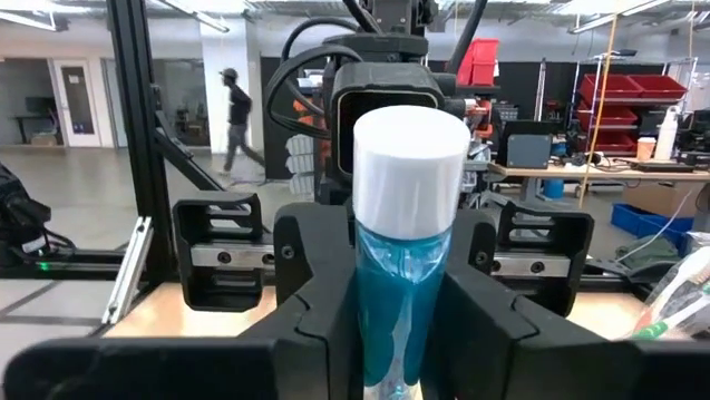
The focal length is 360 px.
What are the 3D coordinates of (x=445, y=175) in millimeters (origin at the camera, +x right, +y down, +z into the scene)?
(17, -5, 67)

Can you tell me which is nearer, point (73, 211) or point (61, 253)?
point (61, 253)

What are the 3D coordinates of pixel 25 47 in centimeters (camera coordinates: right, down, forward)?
(-383.1, -177.2, 418.0)

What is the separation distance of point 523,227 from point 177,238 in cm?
15.7

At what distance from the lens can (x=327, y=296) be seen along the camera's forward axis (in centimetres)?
7.4

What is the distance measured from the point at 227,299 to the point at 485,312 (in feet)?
0.47

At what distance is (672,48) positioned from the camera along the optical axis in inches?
172.15

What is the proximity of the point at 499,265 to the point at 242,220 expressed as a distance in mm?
121

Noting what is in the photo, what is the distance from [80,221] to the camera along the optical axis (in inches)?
111.69

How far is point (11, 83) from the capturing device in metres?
4.22

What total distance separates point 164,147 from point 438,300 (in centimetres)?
51.1

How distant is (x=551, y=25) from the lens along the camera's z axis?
4.40m

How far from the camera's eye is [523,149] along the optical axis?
6.661 ft

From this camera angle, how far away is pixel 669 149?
2359mm

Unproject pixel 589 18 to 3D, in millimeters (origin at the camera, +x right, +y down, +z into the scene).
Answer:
(2894, -2247, 4410)

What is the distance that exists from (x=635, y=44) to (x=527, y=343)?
5851mm

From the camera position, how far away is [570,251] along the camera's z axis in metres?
0.16

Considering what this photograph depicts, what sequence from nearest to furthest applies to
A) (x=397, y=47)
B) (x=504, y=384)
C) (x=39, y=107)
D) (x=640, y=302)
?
(x=504, y=384) → (x=397, y=47) → (x=640, y=302) → (x=39, y=107)

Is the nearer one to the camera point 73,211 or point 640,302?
point 640,302

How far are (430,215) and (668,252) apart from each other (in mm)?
3315

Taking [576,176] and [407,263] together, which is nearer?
[407,263]

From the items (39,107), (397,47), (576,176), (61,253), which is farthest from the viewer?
(39,107)

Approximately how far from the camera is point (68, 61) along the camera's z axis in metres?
4.30
